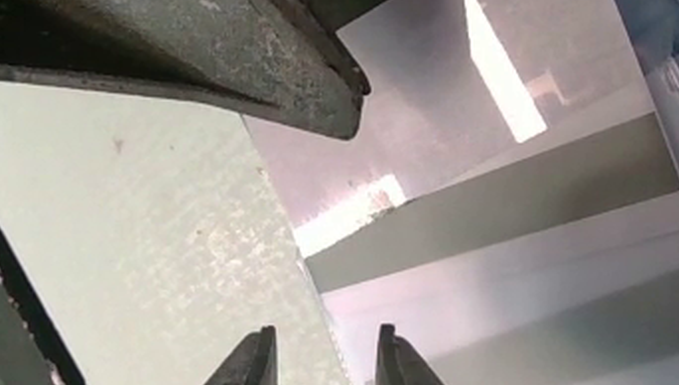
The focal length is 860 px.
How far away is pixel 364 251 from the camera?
176mm

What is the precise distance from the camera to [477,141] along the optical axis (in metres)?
0.154

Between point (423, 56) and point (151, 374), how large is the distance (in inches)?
6.44

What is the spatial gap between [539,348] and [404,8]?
0.215 ft

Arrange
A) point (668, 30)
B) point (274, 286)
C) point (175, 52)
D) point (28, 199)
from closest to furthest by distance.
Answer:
point (668, 30), point (175, 52), point (274, 286), point (28, 199)

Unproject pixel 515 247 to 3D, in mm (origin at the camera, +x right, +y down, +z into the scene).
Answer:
(31, 10, 152)

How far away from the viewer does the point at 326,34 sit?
143mm

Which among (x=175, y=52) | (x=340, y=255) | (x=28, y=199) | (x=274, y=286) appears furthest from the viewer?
(x=28, y=199)

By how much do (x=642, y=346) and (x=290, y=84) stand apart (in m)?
0.074

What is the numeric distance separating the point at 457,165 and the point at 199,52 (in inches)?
1.98

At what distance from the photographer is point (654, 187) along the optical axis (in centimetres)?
13.4

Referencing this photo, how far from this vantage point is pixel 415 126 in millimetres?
161

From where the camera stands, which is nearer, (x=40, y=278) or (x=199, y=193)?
(x=199, y=193)

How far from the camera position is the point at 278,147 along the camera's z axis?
0.605ft

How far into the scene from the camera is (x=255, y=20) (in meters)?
0.142

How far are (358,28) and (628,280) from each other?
0.066 m

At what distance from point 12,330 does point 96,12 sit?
20.1 centimetres

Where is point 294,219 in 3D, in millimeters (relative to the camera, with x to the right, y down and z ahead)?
(-10, 6, 188)

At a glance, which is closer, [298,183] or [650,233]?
[650,233]

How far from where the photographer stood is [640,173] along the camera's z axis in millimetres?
135

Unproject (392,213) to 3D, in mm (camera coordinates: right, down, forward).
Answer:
(10, 4, 169)

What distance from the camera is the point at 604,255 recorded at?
14.2 cm
